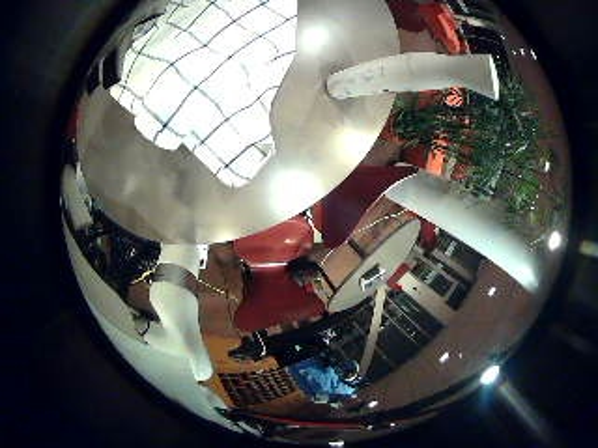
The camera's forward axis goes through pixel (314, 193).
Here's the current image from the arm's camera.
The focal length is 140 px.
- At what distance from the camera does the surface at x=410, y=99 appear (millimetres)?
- 1025 millimetres.
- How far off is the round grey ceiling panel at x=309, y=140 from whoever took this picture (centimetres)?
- 26.1 centimetres.
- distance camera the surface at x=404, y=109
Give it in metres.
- 0.947 metres.
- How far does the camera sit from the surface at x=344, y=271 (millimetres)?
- 2457 millimetres.
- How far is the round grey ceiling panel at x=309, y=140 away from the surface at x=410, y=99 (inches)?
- 54.3 inches.
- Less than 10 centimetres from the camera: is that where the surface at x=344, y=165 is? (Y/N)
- N.
